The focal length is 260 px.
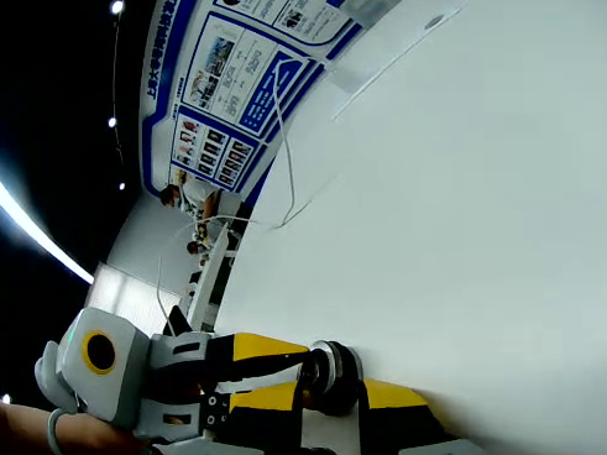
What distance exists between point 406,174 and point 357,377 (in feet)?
0.438

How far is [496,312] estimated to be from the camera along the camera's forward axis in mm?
73

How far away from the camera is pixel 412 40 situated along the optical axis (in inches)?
11.43

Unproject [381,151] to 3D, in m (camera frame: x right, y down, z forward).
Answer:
(0.067, -0.069, 0.219)

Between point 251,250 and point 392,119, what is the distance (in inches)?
15.41

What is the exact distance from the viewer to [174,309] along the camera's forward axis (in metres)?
0.535

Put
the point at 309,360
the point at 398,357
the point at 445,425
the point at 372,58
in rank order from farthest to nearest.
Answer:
the point at 372,58
the point at 309,360
the point at 398,357
the point at 445,425

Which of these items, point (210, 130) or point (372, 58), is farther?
point (210, 130)

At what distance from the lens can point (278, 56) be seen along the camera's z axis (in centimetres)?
187.1

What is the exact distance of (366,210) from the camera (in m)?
0.195

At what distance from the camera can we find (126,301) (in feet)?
11.534

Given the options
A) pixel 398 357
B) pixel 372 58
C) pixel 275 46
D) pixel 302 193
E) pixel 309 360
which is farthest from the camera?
pixel 275 46

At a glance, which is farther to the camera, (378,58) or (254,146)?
(254,146)

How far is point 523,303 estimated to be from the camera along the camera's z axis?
65 mm

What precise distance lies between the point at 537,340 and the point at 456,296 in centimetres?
4.3

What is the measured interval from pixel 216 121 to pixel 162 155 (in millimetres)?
1239

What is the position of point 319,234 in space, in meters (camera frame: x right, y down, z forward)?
(0.016, 0.007, 0.255)

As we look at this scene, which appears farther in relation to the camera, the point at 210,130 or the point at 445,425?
the point at 210,130

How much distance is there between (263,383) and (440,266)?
19.9 centimetres

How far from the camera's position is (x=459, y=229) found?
0.108 metres

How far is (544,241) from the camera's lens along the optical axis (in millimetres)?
65

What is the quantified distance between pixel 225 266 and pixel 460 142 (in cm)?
215.1

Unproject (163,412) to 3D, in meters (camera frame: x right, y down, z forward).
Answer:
(-0.093, 0.112, 0.117)
